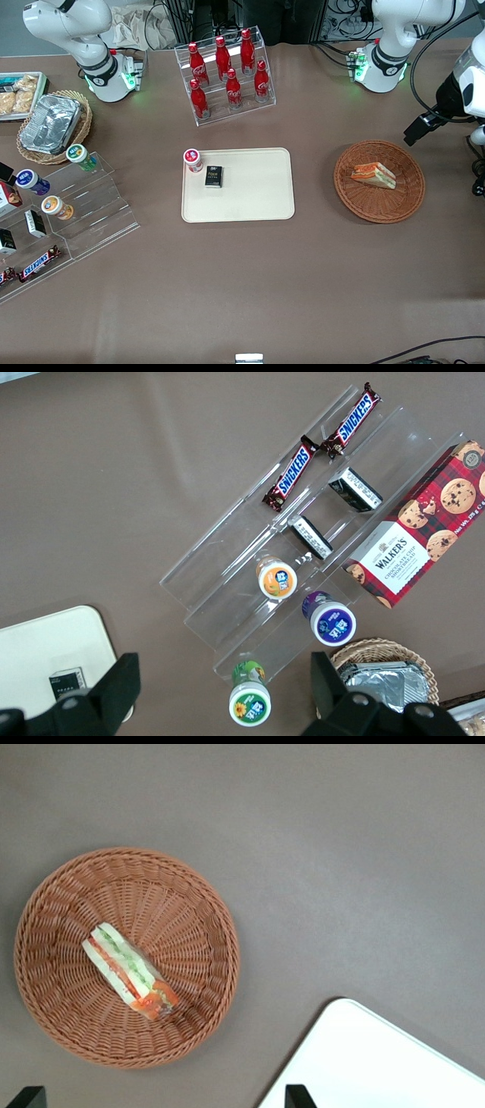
(1) How far from the camera would you say point x=151, y=970 is, in millimeters?
Solution: Approximately 483 mm
(2) Work out how far the cream-beige rectangular plastic tray seen at x=369, y=1081 is from the round reddish-brown wicker basket seen at x=196, y=905. (Unit: millimeters)
Solution: Approximately 386 mm
(3) Which one's nearer, point x=474, y=1099 or the round reddish-brown wicker basket seen at x=196, y=905?
Solution: The round reddish-brown wicker basket seen at x=196, y=905
(4) What distance separates the cream-beige rectangular plastic tray seen at x=369, y=1081 from the camera, in millimeters?
Solution: Approximately 633 mm
